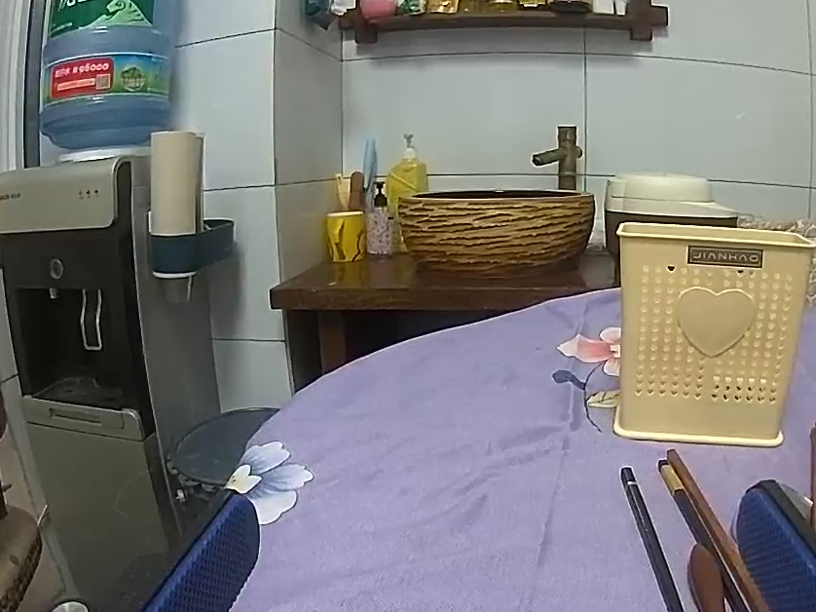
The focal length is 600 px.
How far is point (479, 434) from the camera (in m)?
0.444
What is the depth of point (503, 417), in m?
0.473
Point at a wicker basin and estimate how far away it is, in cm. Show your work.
Pixel: (471, 231)
Opposite edges: (496, 191), (496, 272)
Size in pixels = 272 - 191 = 81 px
True size ≈ 13.9 cm
Distance from the camera = focal length · true size / size in pixels = 600 · 13.9 / 81 = 103.0 cm
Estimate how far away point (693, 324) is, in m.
0.401
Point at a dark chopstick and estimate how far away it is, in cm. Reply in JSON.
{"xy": [628, 477], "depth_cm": 37.3}
